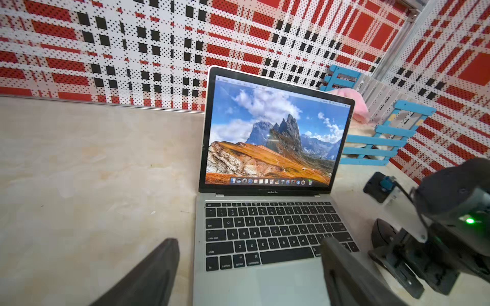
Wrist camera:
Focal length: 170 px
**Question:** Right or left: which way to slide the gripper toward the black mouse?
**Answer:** right

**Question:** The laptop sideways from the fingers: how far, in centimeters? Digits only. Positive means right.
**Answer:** 5.4

